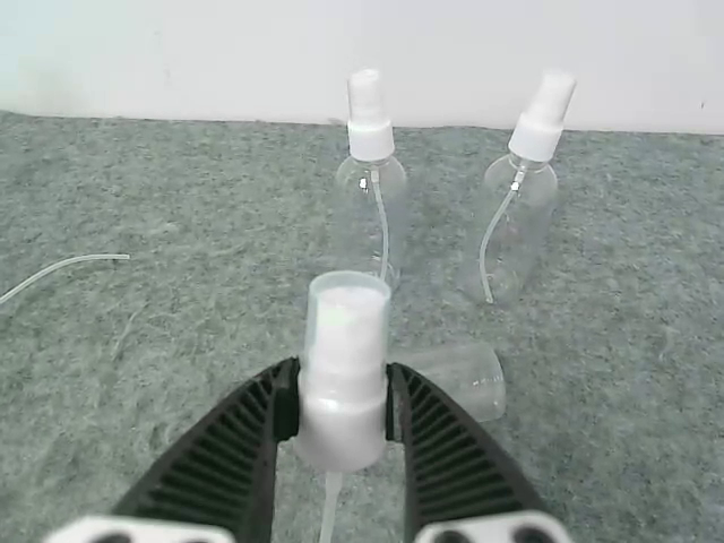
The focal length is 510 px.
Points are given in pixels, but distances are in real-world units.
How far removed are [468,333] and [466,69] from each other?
0.213 m

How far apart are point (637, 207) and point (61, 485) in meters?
0.371

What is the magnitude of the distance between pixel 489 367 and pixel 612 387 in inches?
2.51

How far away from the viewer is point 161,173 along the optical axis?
37.8 centimetres

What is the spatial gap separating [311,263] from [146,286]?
0.101 metres

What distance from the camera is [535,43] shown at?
1.213 feet

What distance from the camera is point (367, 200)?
229 mm

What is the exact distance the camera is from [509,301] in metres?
0.294

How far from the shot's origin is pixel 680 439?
9.78 inches

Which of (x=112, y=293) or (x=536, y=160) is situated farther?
(x=112, y=293)

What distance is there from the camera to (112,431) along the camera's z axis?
260 mm

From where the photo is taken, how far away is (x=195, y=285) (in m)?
0.312

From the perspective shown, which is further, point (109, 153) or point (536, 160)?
point (109, 153)

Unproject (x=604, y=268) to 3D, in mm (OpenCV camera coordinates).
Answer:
(149, 0, 311)

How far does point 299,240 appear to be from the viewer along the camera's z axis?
333 mm

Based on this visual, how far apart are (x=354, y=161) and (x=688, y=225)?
0.242m

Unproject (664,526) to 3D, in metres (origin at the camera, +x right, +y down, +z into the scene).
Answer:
(0.136, 0.115, 0.226)

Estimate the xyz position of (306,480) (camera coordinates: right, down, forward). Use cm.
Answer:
(-2.5, 10.1, 24.4)

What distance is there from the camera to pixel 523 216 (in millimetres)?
243

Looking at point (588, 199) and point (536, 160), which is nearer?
point (536, 160)

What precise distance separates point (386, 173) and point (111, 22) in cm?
28.4
